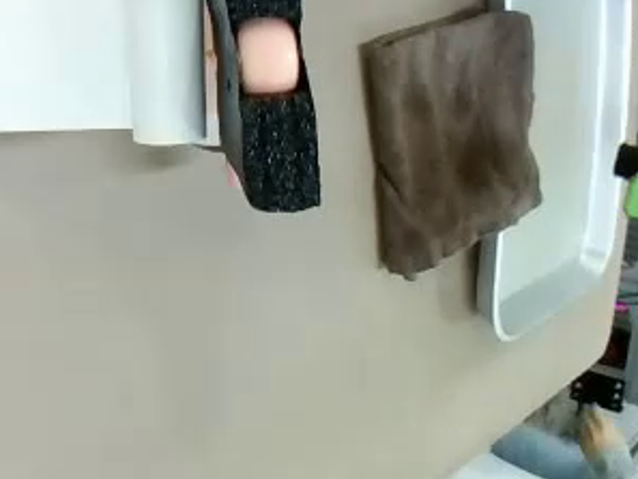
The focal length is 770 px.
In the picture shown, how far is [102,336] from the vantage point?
1.173 ft

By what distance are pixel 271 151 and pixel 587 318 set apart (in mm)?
798

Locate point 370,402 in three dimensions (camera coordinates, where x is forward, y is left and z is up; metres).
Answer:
(0.557, -0.039, -0.118)

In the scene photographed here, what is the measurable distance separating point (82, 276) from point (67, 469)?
9.8 cm

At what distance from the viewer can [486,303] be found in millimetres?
638

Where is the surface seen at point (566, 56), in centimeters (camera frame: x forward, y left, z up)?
(72.7, -24.4, 18.1)

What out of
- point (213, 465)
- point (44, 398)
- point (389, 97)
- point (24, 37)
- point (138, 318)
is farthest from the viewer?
point (389, 97)

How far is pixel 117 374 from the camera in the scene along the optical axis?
14.53 inches

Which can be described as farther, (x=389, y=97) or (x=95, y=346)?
(x=389, y=97)

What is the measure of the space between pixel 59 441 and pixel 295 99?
228 millimetres

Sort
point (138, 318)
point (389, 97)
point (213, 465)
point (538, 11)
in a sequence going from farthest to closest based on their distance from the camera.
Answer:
point (538, 11) → point (389, 97) → point (213, 465) → point (138, 318)

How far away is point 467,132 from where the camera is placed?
547 mm

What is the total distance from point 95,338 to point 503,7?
40.2cm

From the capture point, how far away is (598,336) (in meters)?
0.965

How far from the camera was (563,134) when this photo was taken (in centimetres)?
74.9

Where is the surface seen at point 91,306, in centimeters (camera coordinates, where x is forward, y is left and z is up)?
(35.0, 10.6, -3.0)

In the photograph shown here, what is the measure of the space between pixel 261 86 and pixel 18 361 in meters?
0.195

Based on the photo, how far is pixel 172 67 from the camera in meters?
0.249

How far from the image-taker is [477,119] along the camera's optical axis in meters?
0.555

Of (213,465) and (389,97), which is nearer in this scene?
(213,465)

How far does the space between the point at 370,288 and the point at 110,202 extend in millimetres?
228

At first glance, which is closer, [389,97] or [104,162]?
[104,162]

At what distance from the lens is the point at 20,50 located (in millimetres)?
262
